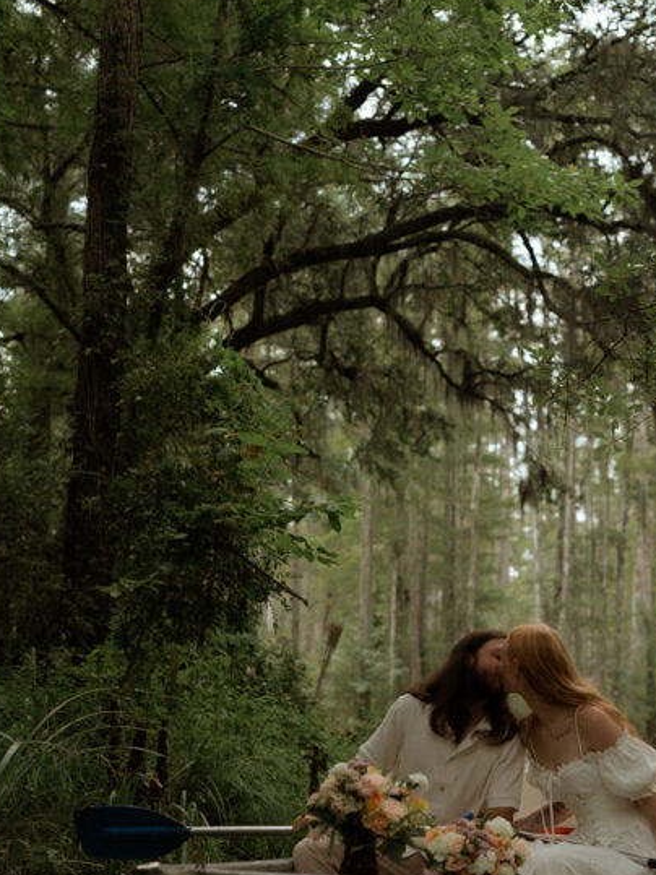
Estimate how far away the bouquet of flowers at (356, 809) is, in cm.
446.1
